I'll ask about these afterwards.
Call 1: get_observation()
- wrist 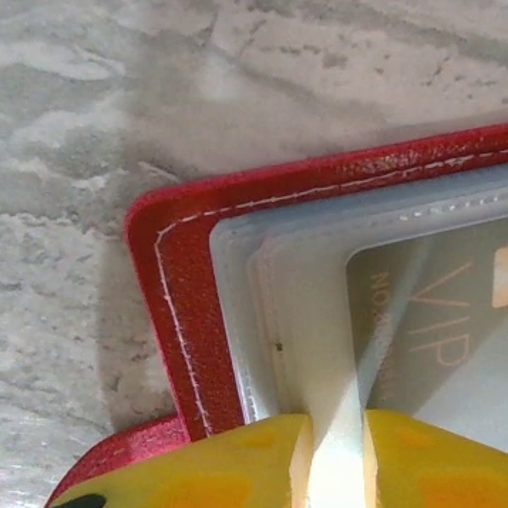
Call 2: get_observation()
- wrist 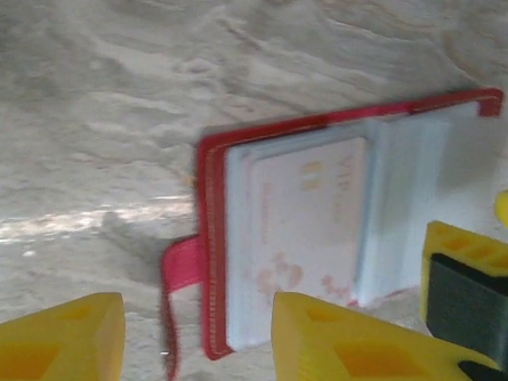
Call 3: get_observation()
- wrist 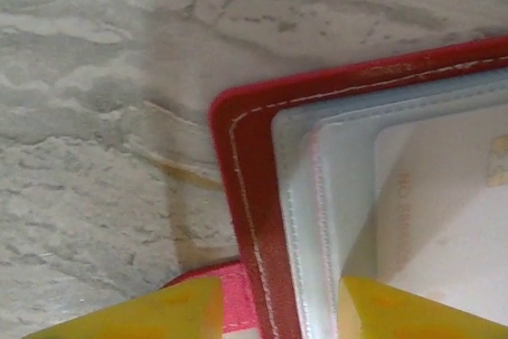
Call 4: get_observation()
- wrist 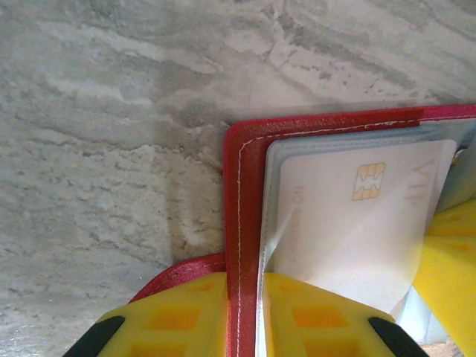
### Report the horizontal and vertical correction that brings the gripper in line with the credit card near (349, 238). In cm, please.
3.2 cm right, then 1.6 cm up.

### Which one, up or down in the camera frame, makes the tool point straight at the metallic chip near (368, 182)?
Up.

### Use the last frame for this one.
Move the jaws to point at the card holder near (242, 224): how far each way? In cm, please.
0.1 cm left, then 2.6 cm up.

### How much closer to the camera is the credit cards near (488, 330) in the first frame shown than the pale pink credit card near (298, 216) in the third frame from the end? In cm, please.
9.5 cm.

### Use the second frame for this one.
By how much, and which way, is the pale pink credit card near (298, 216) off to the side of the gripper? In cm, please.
4.2 cm right.

